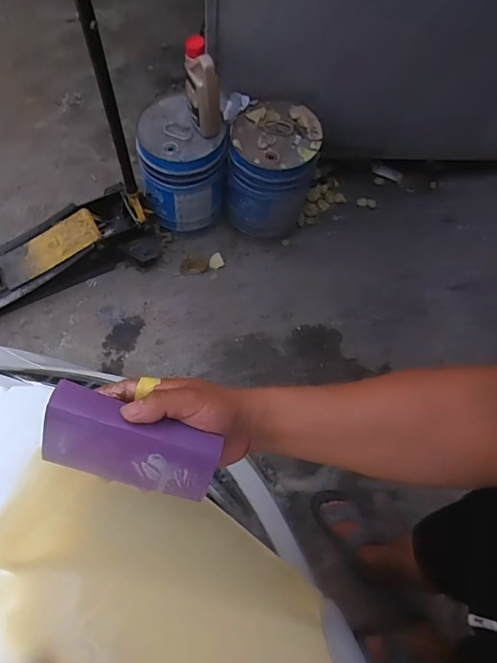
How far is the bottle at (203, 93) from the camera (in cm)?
111.5
